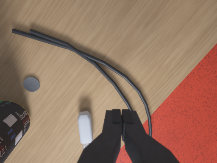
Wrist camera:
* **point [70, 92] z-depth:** 6.8 in.
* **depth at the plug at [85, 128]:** 6.8 in.
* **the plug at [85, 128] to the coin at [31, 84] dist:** 3.3 in.
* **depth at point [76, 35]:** 6.2 in.
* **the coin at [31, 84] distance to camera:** 6.4 in.
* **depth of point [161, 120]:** 7.9 in.
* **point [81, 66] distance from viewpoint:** 6.6 in.
